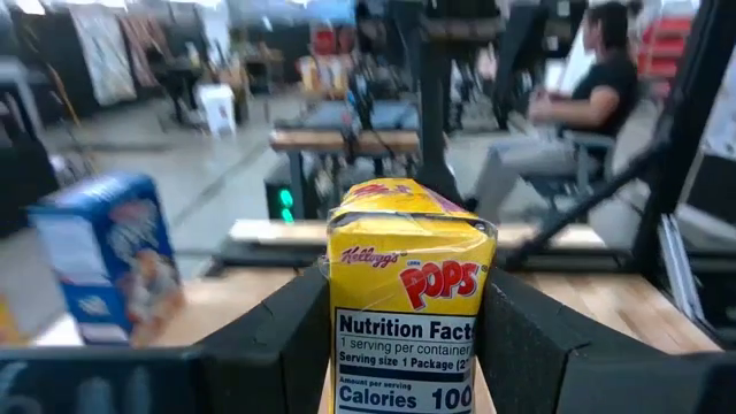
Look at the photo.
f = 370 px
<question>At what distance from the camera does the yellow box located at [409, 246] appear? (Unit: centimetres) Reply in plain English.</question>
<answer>Looking through the camera, the yellow box located at [409, 246] is about 8.7cm away.</answer>
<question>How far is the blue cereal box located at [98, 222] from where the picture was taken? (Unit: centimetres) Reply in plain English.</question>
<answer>The distance from the camera to the blue cereal box located at [98, 222] is 24.3cm.</answer>
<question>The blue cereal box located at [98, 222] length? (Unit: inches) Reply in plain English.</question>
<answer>The longest side of the blue cereal box located at [98, 222] is approximately 5.1in.</answer>
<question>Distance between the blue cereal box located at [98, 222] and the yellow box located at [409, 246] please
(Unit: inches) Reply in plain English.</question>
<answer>The estimated distance from the yellow box located at [409, 246] to the blue cereal box located at [98, 222] is 9.6in.</answer>
